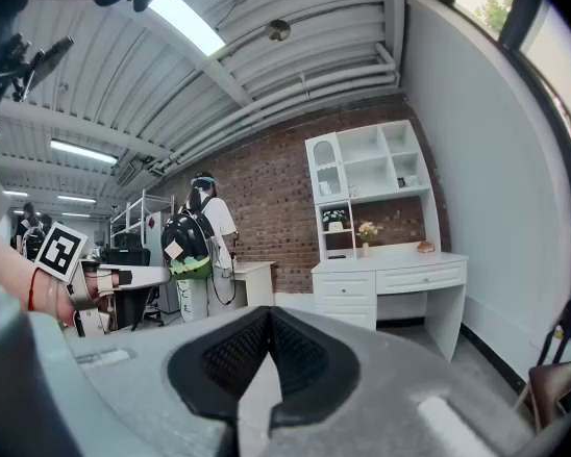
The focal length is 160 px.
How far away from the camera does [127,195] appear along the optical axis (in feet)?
10.18

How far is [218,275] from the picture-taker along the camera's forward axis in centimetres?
107.7

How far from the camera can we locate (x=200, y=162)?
7.940ft

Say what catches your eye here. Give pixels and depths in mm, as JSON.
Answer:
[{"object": "desk", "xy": [382, 272], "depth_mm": 848}]

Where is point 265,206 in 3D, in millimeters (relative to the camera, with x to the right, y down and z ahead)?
(-248, -270, 1908)

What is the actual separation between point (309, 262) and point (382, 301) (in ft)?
2.68

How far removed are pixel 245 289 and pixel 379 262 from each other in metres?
1.09

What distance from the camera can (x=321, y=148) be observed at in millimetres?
1375

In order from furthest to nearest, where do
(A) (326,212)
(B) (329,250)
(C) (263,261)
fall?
(C) (263,261) > (B) (329,250) > (A) (326,212)

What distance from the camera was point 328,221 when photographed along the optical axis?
137.7 centimetres

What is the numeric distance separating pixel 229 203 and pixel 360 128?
1.80 metres

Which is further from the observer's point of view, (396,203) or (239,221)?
(239,221)

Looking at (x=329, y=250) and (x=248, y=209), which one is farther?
(x=248, y=209)

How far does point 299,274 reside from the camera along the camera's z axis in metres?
1.72

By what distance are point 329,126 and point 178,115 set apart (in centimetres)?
213.5

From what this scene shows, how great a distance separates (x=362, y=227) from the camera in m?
1.27

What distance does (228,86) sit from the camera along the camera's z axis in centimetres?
135.2

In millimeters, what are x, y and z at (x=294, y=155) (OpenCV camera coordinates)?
(117, -880, 1805)
